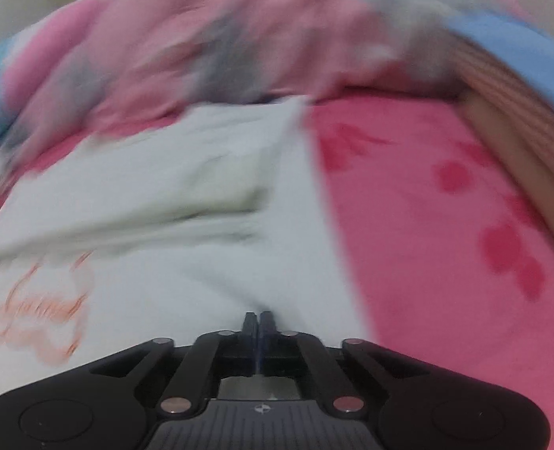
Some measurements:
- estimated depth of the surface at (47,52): 42.4 cm.
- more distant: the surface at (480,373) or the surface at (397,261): The surface at (397,261).
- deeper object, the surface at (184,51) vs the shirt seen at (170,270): The surface at (184,51).
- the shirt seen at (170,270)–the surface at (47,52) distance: 66.0 cm.
